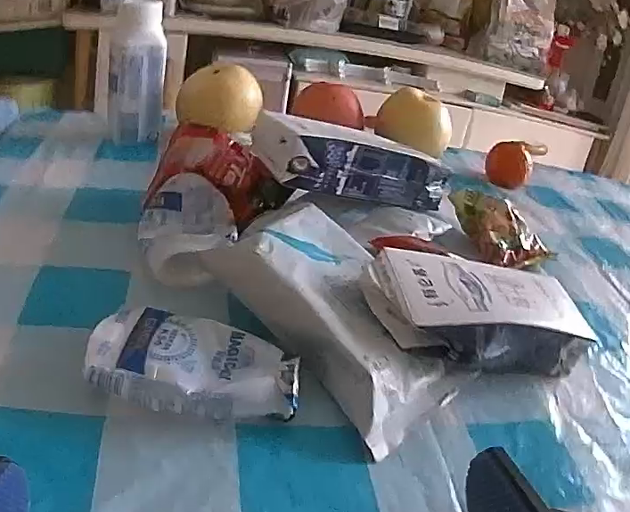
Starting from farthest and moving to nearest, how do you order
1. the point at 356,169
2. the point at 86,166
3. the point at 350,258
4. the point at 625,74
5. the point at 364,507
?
the point at 625,74 → the point at 86,166 → the point at 356,169 → the point at 350,258 → the point at 364,507

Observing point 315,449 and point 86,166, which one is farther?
point 86,166

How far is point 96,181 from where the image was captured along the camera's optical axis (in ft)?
1.330

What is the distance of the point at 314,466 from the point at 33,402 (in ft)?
0.408

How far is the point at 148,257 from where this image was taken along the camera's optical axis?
310 mm

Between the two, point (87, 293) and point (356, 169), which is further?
point (356, 169)

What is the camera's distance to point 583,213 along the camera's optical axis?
55.2 centimetres

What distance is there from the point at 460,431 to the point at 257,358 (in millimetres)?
104

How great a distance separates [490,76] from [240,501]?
168.4 centimetres

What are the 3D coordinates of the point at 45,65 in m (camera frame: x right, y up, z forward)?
(-0.749, 0.564, 1.363)

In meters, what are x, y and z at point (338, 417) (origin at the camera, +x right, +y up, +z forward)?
(0.011, -0.072, 0.239)

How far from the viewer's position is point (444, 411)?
25.6 centimetres

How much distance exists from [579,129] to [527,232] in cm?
161.8

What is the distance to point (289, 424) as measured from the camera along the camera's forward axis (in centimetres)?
23.0

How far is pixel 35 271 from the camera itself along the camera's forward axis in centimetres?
29.0

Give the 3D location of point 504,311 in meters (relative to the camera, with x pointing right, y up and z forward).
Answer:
(0.097, -0.027, 0.265)

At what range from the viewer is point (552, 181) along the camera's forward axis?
2.038 feet

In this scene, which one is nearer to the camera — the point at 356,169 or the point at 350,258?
the point at 350,258

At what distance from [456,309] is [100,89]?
55.08 inches

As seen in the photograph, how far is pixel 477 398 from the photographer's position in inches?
10.56

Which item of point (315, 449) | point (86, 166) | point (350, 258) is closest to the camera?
point (315, 449)

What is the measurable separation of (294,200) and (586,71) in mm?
1839

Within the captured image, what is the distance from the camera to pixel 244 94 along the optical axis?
0.488 metres
